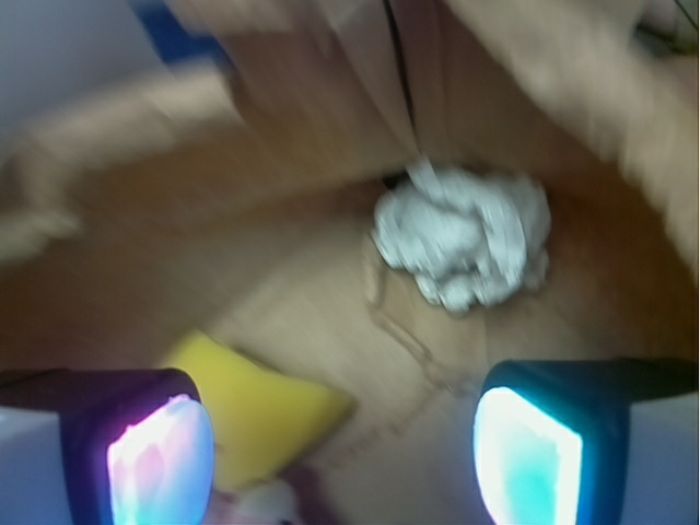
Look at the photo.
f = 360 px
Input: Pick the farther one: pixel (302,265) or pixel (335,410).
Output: pixel (302,265)
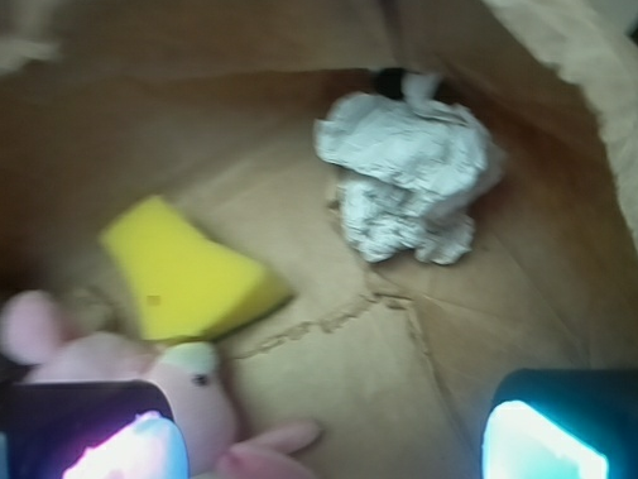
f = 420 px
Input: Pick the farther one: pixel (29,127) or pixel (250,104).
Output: pixel (250,104)
